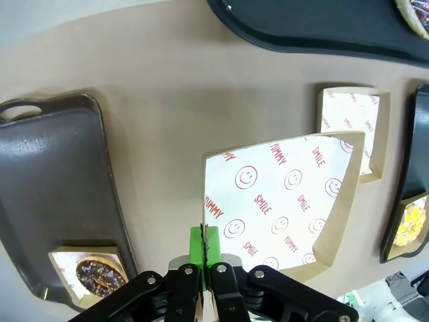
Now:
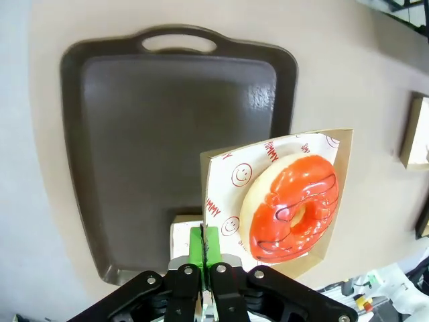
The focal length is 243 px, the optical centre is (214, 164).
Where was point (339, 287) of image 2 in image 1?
hidden
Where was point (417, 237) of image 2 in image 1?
[382, 259]
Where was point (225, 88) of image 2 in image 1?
[61, 138]
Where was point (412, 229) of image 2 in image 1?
[375, 250]
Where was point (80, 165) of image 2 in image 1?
out of view
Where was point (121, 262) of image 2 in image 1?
[46, 282]
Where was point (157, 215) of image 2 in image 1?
[51, 244]
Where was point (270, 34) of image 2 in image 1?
[85, 78]
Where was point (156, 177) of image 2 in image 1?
[40, 215]
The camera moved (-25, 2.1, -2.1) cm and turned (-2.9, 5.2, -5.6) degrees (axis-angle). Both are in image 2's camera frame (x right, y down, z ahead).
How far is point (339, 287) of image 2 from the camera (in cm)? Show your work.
In image 1: hidden, so can't triangulate
Depth by eye ≈ 77.2 cm
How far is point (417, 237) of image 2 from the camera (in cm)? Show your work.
In image 1: (382, 259)
Lens distortion: too large to triangulate
Depth by eye ≈ 47.7 cm
